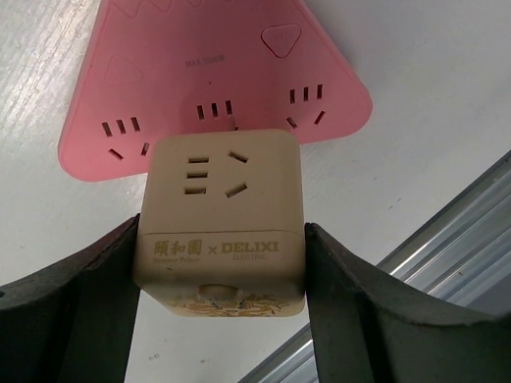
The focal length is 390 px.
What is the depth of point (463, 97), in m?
0.222
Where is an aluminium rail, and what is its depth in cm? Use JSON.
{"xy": [479, 210], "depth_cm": 26.9}
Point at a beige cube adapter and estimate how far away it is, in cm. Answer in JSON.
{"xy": [221, 210], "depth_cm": 12.4}
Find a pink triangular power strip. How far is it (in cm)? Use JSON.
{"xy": [213, 53], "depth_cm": 15.4}
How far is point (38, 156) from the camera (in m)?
0.206
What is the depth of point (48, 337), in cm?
7.2
